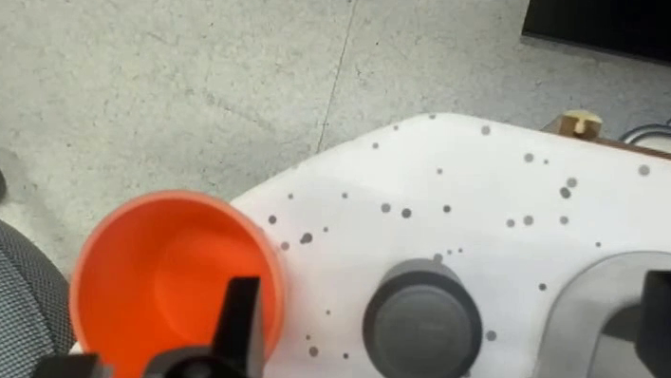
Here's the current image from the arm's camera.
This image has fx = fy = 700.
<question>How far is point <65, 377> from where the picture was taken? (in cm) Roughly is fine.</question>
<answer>Approx. 11 cm</answer>
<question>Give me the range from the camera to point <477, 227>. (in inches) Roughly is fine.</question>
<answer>Approx. 8 in</answer>
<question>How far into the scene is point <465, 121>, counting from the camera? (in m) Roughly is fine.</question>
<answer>Approx. 0.21 m</answer>
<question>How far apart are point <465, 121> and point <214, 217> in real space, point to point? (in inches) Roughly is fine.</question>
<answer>Approx. 3 in</answer>
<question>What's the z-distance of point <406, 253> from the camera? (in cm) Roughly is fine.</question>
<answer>Approx. 20 cm</answer>
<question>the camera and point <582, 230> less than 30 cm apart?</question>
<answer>Yes</answer>
